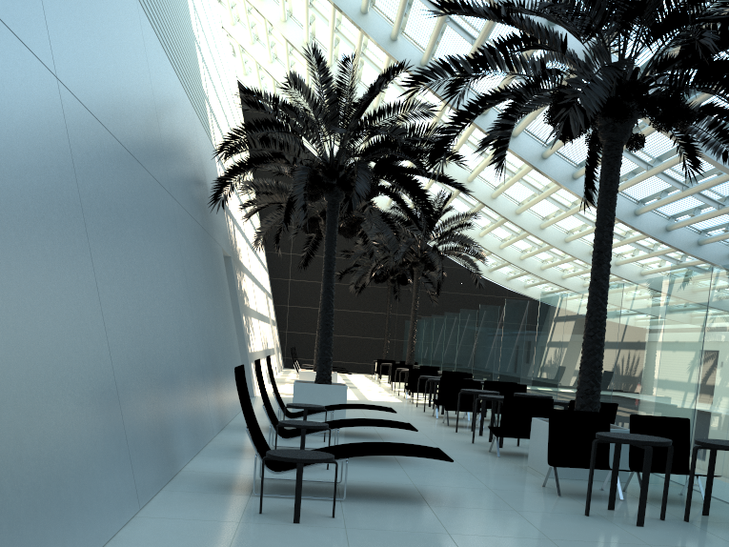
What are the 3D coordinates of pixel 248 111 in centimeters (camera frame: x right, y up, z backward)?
(-537, 724, -4108)

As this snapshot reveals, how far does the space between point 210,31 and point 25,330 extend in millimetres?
23226

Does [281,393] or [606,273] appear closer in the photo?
[606,273]

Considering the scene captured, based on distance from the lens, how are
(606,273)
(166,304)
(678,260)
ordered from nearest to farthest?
1. (166,304)
2. (606,273)
3. (678,260)

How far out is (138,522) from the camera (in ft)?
19.5

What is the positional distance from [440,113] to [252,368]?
927 centimetres

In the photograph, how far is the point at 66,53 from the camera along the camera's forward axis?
7070 millimetres

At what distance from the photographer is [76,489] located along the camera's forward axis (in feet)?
16.2

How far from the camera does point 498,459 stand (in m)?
11.1

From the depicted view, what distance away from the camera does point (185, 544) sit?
17.7 feet

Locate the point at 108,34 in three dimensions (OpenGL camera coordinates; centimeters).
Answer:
(-258, 233, -913)

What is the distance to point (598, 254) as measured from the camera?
1049 centimetres

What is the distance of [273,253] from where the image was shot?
4064cm

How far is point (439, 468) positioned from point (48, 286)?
5911 millimetres

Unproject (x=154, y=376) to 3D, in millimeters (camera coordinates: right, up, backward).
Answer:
(-2026, -989, -8034)

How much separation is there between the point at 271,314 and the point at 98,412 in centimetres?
2998

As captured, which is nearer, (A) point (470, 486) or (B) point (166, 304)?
(A) point (470, 486)

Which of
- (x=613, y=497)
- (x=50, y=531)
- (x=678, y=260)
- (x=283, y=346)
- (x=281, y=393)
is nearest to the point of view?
(x=50, y=531)

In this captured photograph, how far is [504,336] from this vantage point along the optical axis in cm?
1841

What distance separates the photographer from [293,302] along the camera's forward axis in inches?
1595

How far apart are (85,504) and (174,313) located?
509cm

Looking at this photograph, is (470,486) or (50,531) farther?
(470,486)

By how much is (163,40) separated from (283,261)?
26.8m
